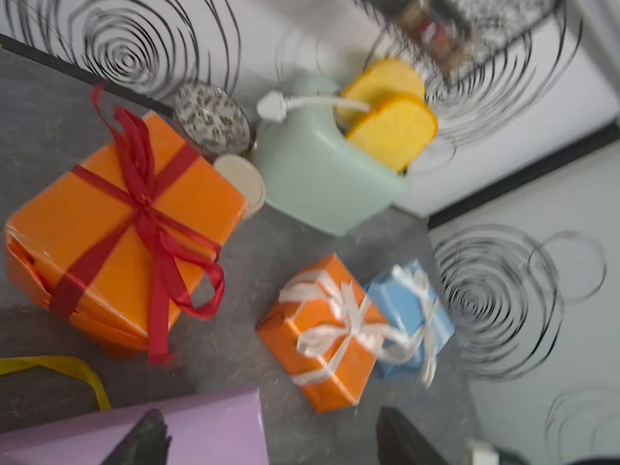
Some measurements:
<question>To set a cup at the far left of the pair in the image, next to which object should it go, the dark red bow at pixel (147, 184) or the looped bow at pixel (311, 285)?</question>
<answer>the dark red bow</answer>
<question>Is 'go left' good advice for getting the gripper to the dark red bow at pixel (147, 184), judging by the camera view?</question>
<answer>yes</answer>
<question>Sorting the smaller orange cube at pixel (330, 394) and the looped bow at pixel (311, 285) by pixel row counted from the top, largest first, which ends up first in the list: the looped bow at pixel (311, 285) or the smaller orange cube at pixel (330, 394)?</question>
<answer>the smaller orange cube</answer>
